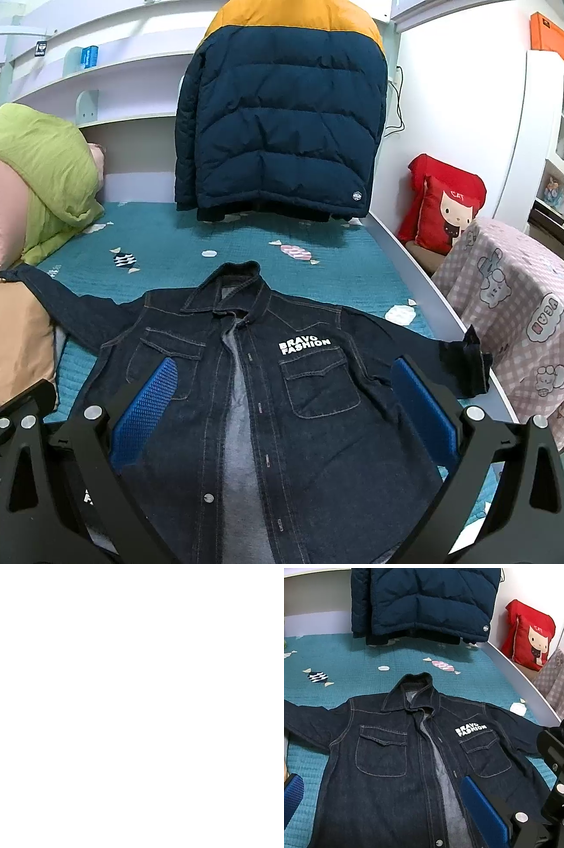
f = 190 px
How far does the spot at pixel (382,735) sit from the bed at pixel (350,650)? Roughly is fine.
24 inches

How far back from the lens is the bed at pixel (350,650)? Roughly is fine.
36 inches

From the camera, how far is the spot at pixel (382,735)? Roughly is fine.
20 inches

Which one is more distant from the lens: the spot at pixel (298,571) or the spot at pixel (368,793)?
The spot at pixel (298,571)

I want to know how far the denim jacket at pixel (391,788) is from the camera. Roughly is fine.
16 inches

Estimate how far from the lens the spot at pixel (482,803) is. Roughly is fine.
3 inches

What's the depth of the spot at pixel (374,720) in this frame? Roughly is fine.
22 inches

What's the camera's distance to the spot at pixel (461,719)? Roughly is fine.
25 inches

